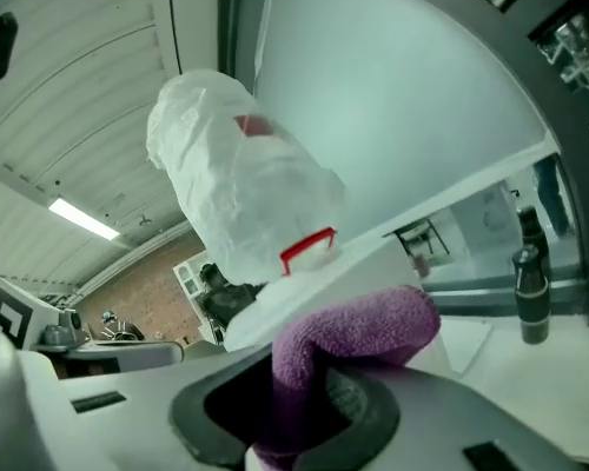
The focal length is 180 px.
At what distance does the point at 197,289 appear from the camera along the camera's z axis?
2728 millimetres

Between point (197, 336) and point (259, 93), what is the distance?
351.6 centimetres

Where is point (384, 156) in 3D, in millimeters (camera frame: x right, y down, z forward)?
(336, -303, 609)

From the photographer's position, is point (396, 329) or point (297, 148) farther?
point (297, 148)

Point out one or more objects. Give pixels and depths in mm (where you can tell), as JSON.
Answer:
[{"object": "water dispenser", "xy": [316, 289]}, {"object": "purple cloth", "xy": [351, 342], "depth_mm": 73}]

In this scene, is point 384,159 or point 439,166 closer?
point 439,166

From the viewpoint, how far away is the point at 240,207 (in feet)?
0.764

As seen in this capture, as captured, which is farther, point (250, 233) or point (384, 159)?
point (384, 159)

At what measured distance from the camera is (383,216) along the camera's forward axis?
0.745m

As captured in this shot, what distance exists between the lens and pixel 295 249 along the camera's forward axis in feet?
0.805

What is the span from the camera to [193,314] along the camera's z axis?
273.6 cm

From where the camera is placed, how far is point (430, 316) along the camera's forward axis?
0.071 meters

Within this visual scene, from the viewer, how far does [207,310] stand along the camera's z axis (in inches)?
40.38

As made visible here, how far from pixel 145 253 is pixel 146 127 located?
2313mm

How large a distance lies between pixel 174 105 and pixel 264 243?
0.291 m

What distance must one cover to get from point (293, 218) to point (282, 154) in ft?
0.342

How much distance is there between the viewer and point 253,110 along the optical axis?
0.277 metres

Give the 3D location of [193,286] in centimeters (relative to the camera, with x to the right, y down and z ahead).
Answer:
(-173.0, 85.6, 272.5)
